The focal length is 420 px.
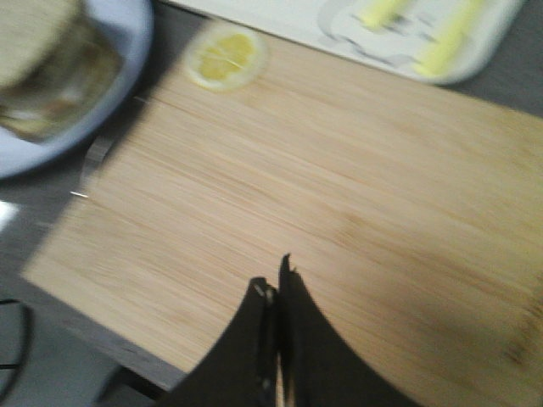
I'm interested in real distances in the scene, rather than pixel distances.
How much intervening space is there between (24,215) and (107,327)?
0.384 feet

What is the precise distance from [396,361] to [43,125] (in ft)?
0.99

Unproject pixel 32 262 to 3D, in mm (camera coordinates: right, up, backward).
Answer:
(-169, -49, -302)

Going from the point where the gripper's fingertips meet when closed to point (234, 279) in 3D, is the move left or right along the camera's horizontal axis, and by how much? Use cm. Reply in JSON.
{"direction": "left", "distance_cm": 2.5}

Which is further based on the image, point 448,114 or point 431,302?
point 448,114

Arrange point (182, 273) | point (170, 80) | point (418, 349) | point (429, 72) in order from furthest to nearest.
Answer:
1. point (170, 80)
2. point (429, 72)
3. point (182, 273)
4. point (418, 349)

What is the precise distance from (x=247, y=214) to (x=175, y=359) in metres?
0.10

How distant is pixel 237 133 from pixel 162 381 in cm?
17.3

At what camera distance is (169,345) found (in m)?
0.26

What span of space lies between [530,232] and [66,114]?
13.13 inches

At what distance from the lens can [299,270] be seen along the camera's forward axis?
26.4 cm

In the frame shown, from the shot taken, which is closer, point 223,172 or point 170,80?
point 223,172

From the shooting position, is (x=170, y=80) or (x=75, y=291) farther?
(x=170, y=80)

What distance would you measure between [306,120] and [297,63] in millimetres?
48

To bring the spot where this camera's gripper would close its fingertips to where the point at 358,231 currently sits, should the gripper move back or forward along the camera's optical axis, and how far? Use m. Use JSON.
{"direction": "forward", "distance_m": 0.149}

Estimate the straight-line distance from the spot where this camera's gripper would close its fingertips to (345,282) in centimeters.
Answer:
14.9

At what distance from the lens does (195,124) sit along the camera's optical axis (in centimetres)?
30.8

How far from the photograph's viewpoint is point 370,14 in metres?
0.32

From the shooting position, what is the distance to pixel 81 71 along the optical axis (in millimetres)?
320

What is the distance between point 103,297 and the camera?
0.28 metres

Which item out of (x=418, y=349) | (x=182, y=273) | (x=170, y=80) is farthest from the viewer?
(x=170, y=80)

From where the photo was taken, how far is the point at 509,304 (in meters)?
0.24

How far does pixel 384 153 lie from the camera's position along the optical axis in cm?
27.8

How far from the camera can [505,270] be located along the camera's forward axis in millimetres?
246

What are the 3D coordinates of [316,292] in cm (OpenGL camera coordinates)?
(2.9, -6.1, -25.8)

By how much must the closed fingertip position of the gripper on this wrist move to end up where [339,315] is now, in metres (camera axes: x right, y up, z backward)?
(0.040, -0.041, -0.135)

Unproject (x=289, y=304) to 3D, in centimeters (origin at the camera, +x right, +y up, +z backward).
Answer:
(0.5, -2.5, -9.4)
